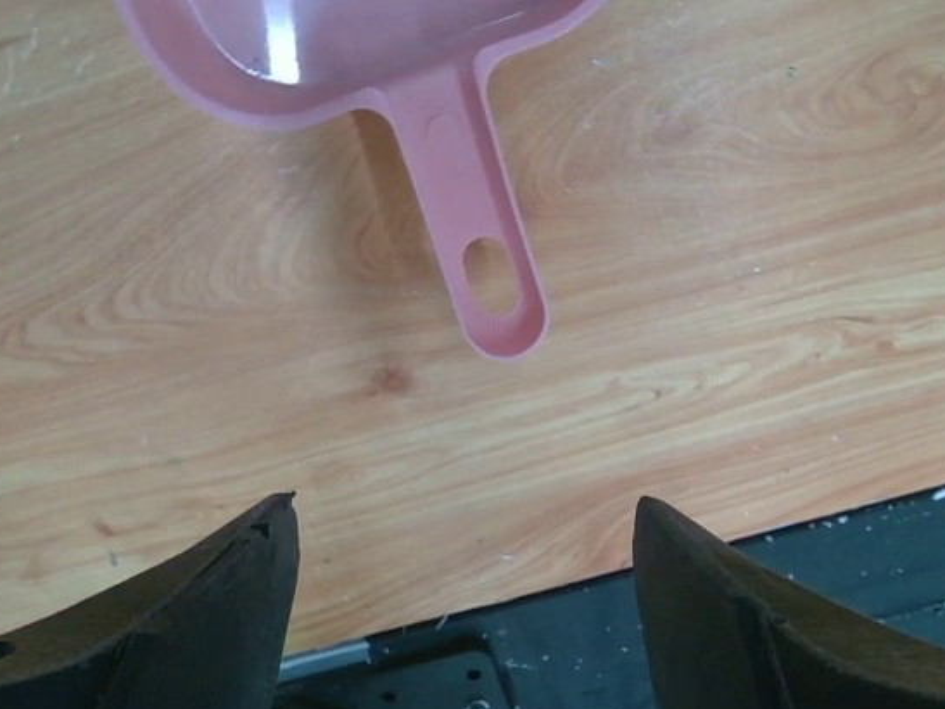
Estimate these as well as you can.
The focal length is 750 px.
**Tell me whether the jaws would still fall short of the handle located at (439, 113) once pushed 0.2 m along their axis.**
No.

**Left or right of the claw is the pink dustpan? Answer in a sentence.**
For alignment with the pink dustpan, the direction of travel is left.

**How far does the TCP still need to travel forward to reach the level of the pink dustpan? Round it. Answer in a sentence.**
Along the gripper's pointing direction, the pink dustpan lies ahead of the fingertips by 0.14 m.

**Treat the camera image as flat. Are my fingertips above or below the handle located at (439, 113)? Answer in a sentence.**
In the camera image, the fingertips are below the handle located at (439, 113).

